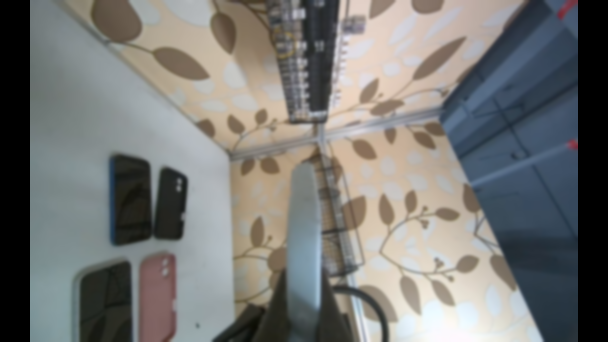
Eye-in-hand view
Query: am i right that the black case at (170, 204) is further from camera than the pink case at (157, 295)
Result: Yes.
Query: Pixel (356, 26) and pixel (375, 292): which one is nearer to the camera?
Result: pixel (356, 26)
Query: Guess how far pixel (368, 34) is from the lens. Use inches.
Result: 18.6
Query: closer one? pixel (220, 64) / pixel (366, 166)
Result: pixel (220, 64)
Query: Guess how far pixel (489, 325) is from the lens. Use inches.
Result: 23.3
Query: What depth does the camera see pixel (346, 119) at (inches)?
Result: 31.3
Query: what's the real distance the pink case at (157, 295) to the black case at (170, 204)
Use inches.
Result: 6.7
